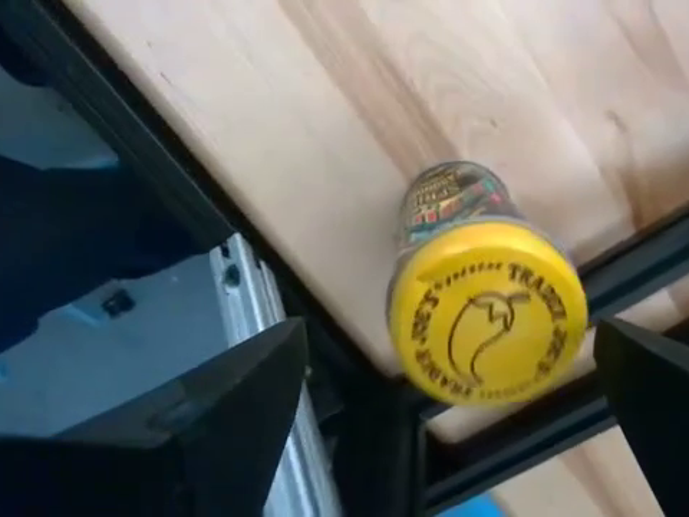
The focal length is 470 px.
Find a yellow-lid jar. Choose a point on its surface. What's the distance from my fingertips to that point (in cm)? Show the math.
Where the fingertips would meet: at (461, 337), depth ≈ 10.9 cm
Yellow-lid jar: at (488, 323), depth ≈ 11.2 cm
Ahead = object depth - fingertip depth = 11.2 - 10.9 = 0.3 cm
Right of the fingertips ≈ 0.7 cm
Down from the fingertips ≈ -0.3 cm
Straight-line distance = √(ahead² + right² + down²) = √(0.3² + 0.7² + (-0.3)²) = 0.8 cm
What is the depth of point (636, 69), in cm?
18.6
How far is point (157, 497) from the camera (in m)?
0.052
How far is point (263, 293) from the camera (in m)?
0.210
